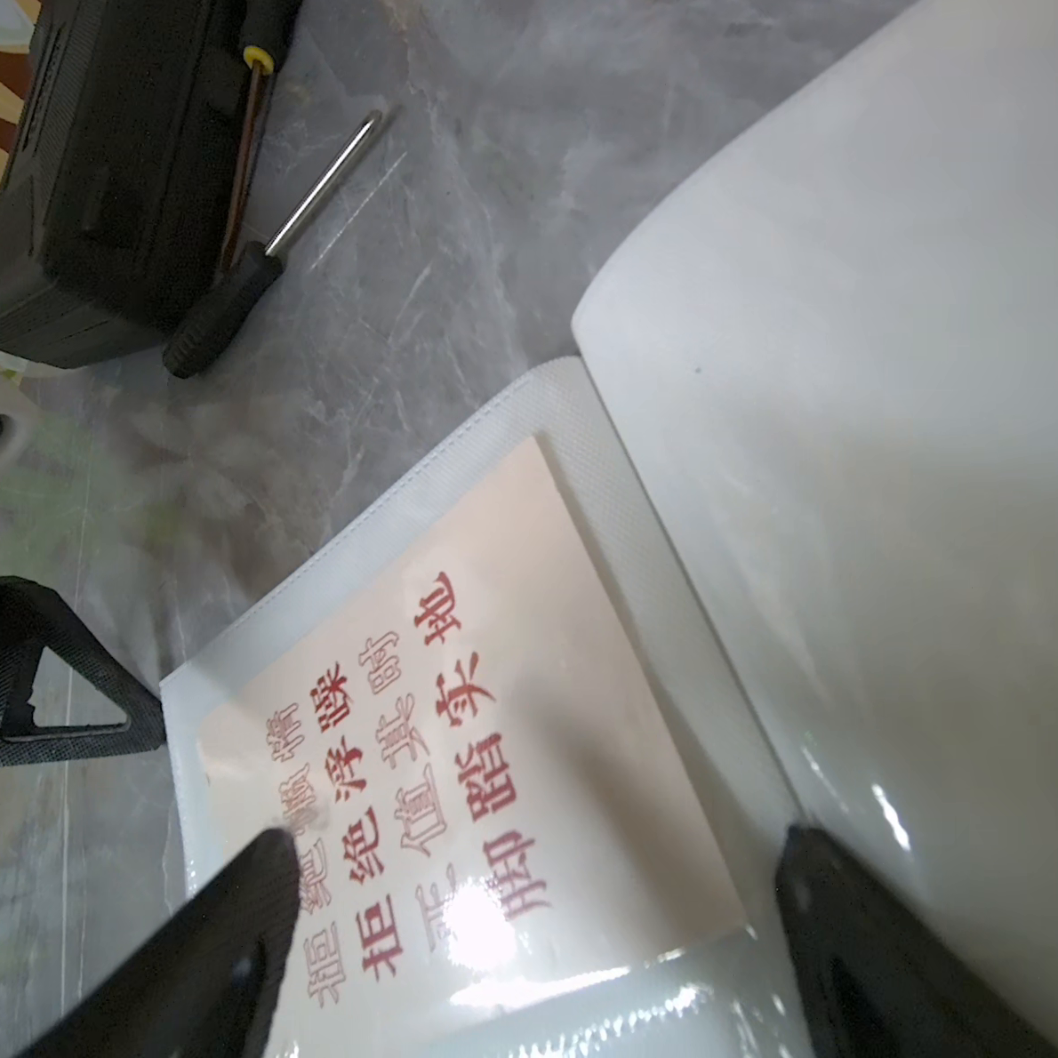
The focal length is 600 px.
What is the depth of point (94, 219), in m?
0.212
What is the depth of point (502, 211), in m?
0.136
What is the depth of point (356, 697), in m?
0.133
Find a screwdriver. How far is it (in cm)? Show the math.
Location: (202, 337)
Opposite edges: (174, 374), (370, 112)
Apparent span = sqrt((370 - 174)**2 + (374 - 112)**2) = 327 px
True span ~ 11.1 cm
Depth = focal length * true span / apparent span = 600 * 11.1 / 327 = 20.4 cm
